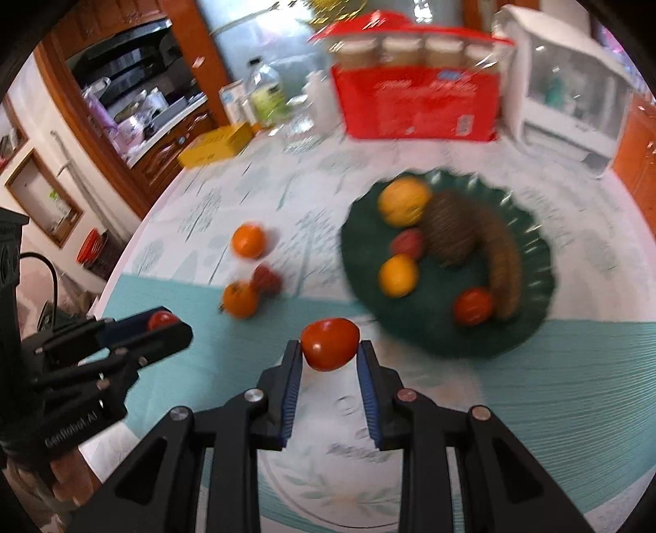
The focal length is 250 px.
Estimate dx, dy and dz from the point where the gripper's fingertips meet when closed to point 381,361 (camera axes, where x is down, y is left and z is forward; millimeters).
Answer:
(33, -45, 81)

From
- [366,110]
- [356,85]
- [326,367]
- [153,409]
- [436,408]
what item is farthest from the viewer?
[366,110]

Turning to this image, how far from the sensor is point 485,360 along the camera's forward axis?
0.607 feet

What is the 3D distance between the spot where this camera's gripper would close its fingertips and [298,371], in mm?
27

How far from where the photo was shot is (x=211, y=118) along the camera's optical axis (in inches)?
54.82

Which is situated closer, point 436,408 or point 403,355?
point 436,408

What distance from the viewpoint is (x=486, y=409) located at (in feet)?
0.21

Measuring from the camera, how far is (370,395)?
0.09 meters

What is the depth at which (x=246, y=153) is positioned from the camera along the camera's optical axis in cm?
47.8

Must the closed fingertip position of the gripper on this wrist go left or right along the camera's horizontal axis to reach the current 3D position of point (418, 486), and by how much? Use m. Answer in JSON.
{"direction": "right", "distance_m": 0.020}

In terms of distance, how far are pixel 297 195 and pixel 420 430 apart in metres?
0.34

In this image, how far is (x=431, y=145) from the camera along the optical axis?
1.186 ft

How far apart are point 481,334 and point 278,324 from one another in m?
0.20

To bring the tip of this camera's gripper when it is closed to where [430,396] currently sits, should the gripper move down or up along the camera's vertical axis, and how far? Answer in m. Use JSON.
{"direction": "down", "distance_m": 0.060}

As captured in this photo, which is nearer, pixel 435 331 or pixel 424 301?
pixel 435 331

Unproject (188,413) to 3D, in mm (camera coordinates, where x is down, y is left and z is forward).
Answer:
(43, 46, 64)

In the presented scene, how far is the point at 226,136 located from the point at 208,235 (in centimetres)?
28.6

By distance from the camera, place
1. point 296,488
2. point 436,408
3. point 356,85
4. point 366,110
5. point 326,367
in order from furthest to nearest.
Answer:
point 366,110
point 356,85
point 296,488
point 326,367
point 436,408

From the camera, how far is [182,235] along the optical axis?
0.37m

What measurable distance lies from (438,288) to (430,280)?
11 mm

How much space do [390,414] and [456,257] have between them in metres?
0.17

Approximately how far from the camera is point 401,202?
239mm

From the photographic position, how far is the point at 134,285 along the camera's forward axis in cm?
34.5

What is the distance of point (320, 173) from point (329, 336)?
0.32m

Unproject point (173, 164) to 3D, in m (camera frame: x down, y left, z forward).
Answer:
(-0.717, 0.948, 1.185)

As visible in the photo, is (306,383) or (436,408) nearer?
(436,408)

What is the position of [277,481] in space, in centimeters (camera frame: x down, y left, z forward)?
(17.7, 4.6, 16.8)
